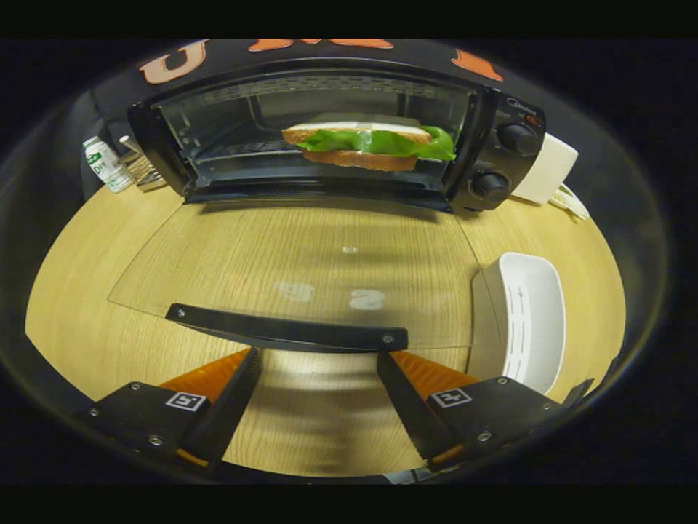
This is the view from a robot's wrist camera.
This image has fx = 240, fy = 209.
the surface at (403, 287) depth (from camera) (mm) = 206
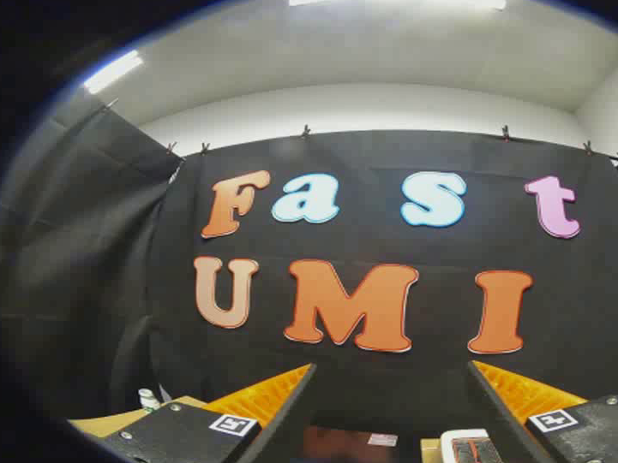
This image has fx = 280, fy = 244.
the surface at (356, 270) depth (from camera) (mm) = 751
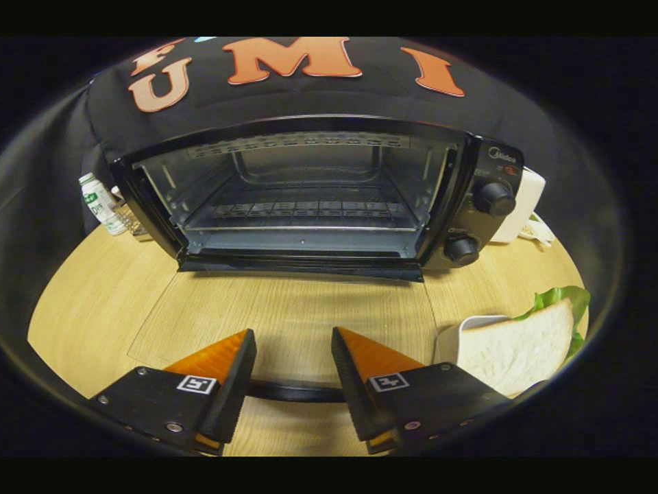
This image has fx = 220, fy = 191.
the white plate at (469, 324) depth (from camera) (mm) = 175
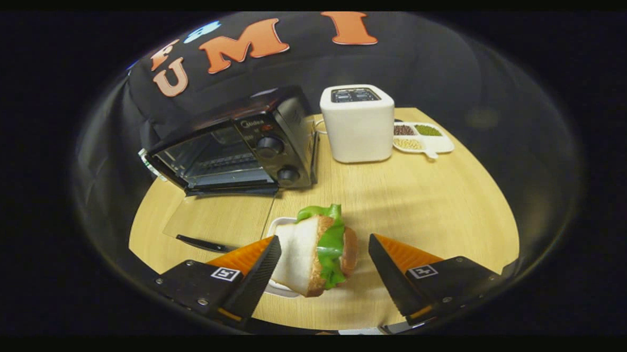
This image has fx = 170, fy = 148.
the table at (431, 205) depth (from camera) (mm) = 232
